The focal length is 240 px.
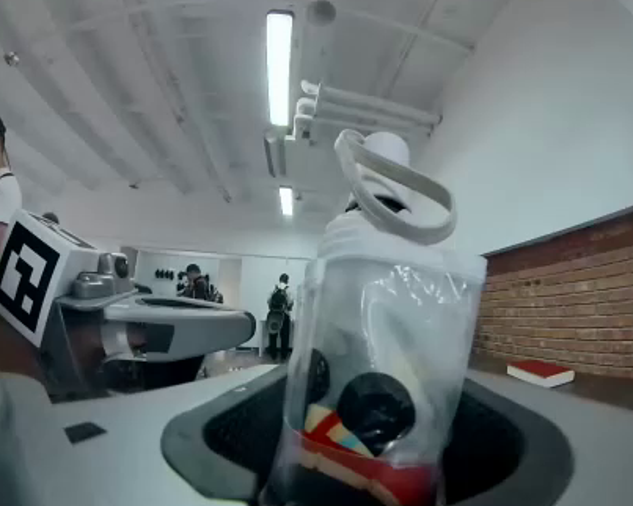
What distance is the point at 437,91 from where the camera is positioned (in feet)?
6.348

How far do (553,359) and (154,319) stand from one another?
1.630m

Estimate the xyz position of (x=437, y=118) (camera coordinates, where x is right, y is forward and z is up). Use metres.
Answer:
(1.159, 1.957, 1.359)

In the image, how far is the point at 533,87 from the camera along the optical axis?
850 millimetres

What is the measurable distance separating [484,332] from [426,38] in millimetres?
2424

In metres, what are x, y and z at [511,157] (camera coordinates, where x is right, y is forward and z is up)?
(1.184, 1.096, 0.604)

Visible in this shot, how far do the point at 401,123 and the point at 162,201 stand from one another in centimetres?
610.3

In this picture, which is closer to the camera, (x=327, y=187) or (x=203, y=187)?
(x=327, y=187)

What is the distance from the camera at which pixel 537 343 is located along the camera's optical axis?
0.956 metres

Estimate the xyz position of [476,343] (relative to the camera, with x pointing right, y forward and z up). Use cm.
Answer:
(121.9, 150.7, -72.4)

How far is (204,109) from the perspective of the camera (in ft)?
9.865

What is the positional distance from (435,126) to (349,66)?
3.586ft

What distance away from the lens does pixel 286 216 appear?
5.789 metres

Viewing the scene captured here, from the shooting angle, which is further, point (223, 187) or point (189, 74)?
point (223, 187)

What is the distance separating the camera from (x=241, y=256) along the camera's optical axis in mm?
5686

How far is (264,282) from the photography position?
5587 millimetres

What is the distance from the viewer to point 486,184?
134.2 cm

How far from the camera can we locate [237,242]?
5733 mm

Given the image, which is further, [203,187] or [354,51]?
[203,187]

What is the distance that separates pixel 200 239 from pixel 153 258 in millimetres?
1860

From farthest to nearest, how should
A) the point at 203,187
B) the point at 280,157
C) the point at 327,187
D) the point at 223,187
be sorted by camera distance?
the point at 203,187
the point at 223,187
the point at 327,187
the point at 280,157

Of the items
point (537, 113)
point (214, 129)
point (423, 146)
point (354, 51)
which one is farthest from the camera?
point (214, 129)

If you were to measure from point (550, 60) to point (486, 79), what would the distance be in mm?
615
